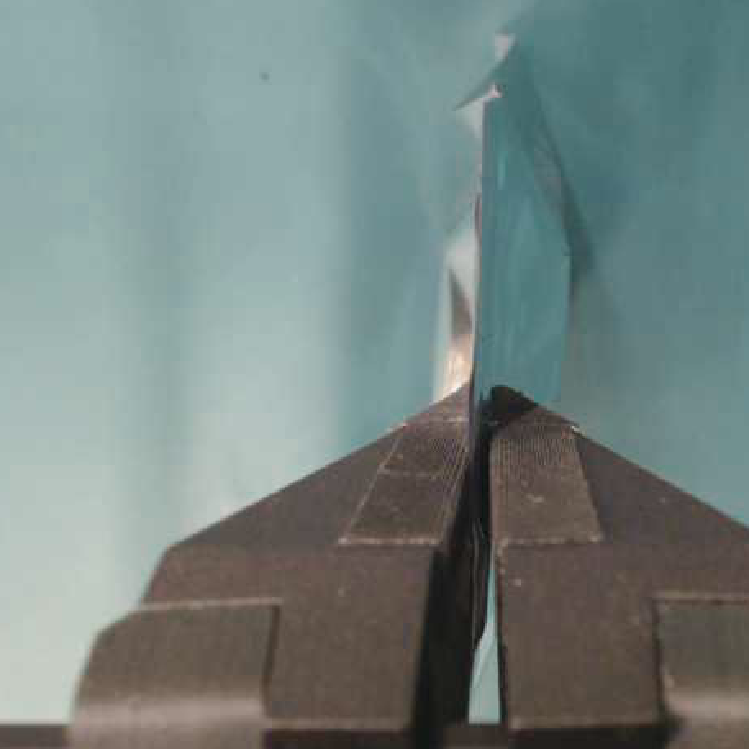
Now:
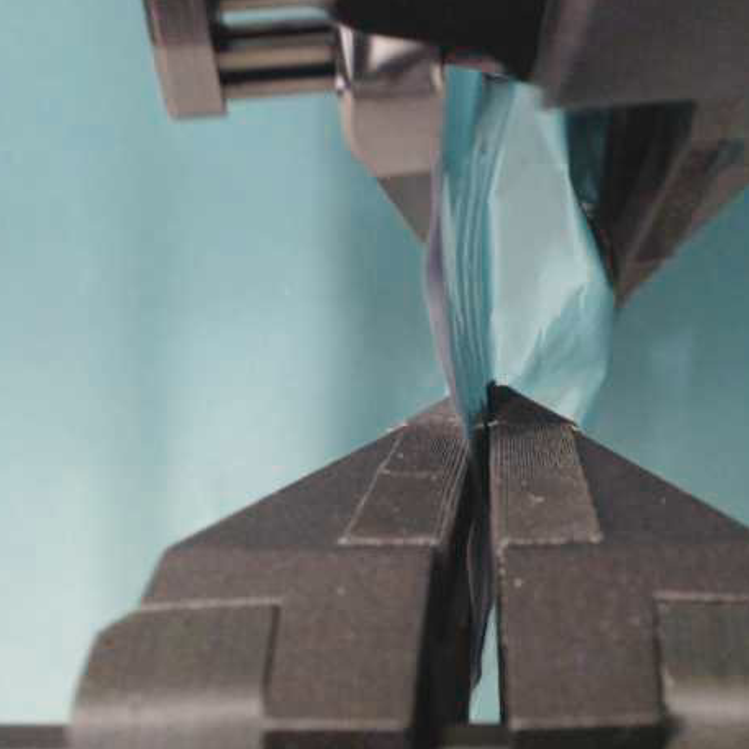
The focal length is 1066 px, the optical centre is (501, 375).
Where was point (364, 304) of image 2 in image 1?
[371, 300]
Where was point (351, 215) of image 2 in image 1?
[359, 216]
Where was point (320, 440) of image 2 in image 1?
[330, 428]
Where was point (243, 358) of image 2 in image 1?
[255, 352]
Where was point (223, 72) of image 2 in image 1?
moved
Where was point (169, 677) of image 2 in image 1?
on the gripper
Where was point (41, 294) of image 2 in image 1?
[64, 290]
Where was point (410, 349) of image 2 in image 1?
[415, 344]
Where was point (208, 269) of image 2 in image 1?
[223, 267]
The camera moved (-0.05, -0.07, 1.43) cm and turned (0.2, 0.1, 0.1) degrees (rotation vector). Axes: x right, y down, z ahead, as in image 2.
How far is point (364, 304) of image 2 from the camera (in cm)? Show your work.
Match in image 1: (371, 300)
Lens distortion: small
Without the rotation = (371, 300) rotated by (-0.2, -0.1, -0.1) degrees = (369, 304)
Parallax in x = 369 - 364 = 5 px, too small to triangulate
Estimated depth: about 28.1 cm
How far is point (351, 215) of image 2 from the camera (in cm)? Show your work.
Match in image 1: (359, 216)
Lens distortion: small
Without the rotation = (359, 216) rotated by (-0.2, -0.1, -0.1) degrees = (357, 220)
Parallax in x = 357 - 351 = 6 px, too small to triangulate
Estimated depth: about 27.3 cm
